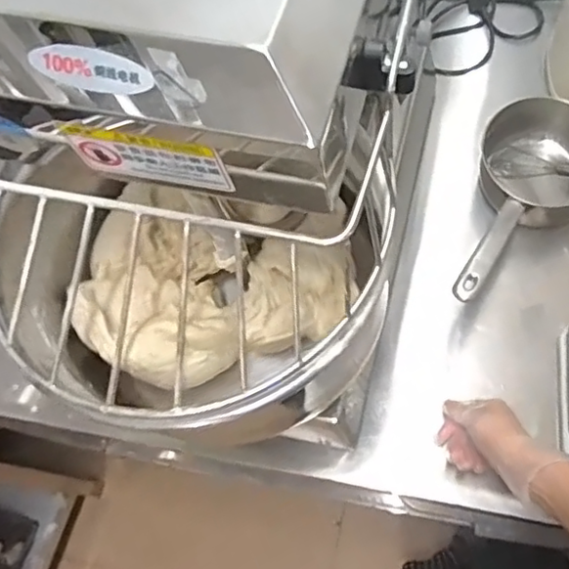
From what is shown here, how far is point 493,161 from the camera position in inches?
30.36

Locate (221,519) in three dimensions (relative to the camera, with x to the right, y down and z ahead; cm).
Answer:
(-12.0, 51.0, 146.5)

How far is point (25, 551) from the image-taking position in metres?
1.345

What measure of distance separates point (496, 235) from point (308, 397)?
268 mm

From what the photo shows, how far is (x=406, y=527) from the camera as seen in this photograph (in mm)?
1337

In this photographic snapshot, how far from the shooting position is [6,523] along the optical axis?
1.355m

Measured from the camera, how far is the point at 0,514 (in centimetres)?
136.1

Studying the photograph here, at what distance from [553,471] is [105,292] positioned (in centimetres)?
42.8

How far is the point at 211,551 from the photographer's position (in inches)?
57.56

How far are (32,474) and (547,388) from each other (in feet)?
3.479

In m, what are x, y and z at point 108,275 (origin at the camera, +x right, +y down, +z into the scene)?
(-0.149, -0.012, 0.587)

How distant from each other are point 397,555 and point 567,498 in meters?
0.915

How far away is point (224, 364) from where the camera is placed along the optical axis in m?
0.582

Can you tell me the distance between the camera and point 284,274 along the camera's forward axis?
0.547 meters

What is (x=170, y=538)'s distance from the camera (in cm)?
147.8

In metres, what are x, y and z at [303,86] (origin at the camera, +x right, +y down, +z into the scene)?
(0.011, -0.101, 0.306)

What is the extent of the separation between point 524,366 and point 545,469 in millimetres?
203

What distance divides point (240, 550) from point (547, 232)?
103.7cm

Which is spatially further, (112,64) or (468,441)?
(468,441)
